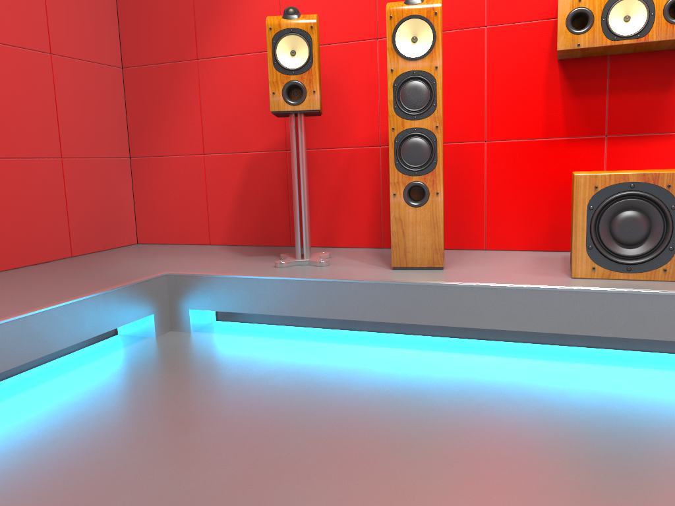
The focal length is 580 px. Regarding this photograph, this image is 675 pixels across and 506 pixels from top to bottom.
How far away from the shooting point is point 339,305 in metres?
2.17

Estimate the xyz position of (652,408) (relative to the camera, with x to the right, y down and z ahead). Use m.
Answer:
(0.84, 0.41, 1.55)

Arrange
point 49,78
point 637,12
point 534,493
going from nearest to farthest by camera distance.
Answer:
point 534,493
point 637,12
point 49,78

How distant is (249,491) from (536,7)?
226cm

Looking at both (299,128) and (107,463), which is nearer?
(107,463)

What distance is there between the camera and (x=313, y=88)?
2.36m

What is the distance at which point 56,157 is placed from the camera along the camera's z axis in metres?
2.88

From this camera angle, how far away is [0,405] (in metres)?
1.73

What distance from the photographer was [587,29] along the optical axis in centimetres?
223

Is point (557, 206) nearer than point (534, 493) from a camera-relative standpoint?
No

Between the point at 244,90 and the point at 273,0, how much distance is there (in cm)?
46

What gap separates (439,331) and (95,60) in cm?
230

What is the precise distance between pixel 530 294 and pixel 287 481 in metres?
1.06

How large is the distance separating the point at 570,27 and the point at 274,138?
1474 millimetres

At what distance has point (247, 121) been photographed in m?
3.07

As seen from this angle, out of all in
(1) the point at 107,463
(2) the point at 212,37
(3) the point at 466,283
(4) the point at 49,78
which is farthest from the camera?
(2) the point at 212,37

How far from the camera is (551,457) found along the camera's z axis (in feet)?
4.33

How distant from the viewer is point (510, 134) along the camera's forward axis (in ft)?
8.58

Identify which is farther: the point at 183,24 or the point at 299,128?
the point at 183,24

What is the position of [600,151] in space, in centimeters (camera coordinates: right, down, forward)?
(112, -43, 249)

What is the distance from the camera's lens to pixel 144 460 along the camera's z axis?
1.37 metres

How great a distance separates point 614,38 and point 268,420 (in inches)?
73.9

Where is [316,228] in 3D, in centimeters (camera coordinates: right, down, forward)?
(-11, -13, 302)
